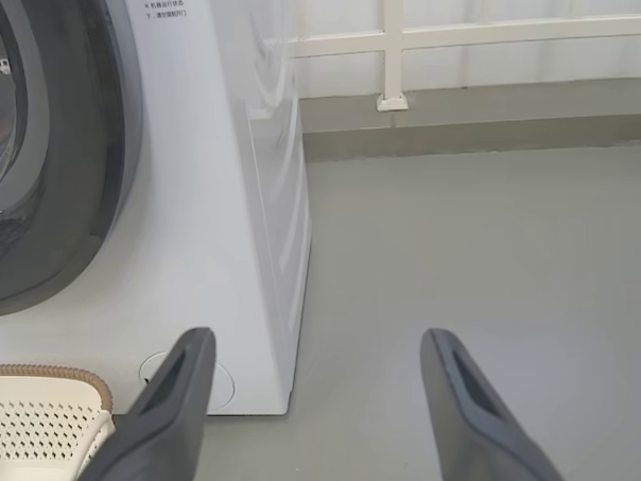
What's the spatial distance between the point at 298,265 and the point at 46,254?
A. 0.755 meters B. 0.367 meters C. 0.178 meters
B.
Range to the point at 591,383?
A. 0.611 meters B. 0.132 meters C. 1.315 meters D. 0.284 meters
A.
please estimate depth for the point at 298,265
A. 0.344 meters B. 0.736 meters C. 0.503 meters D. 0.235 meters
B.
How far back from the lens is the point at 59,390?
A. 0.527 meters B. 0.289 meters
A.
